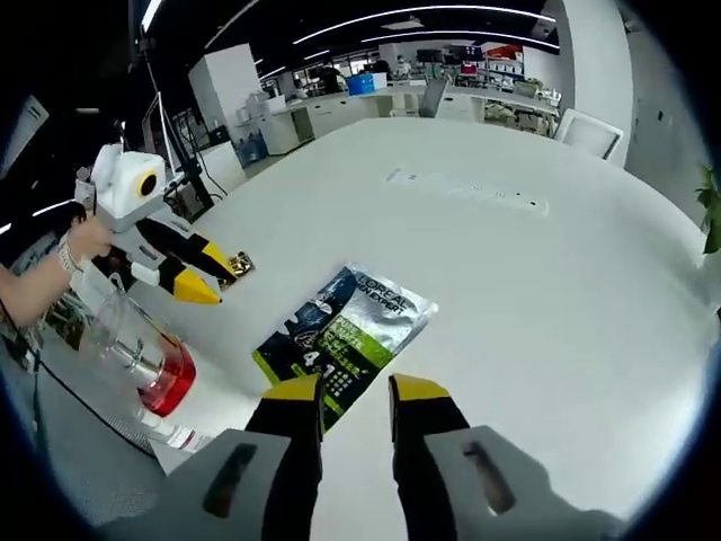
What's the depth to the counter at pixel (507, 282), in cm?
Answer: Approx. 21.8cm
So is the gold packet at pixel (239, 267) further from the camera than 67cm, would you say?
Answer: Nope
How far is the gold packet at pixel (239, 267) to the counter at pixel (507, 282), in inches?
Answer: Approx. 13.9in
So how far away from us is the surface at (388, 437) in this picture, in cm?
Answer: Approx. 14.6cm
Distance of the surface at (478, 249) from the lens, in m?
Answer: Approx. 0.258m
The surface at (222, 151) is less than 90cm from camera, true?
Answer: Nope
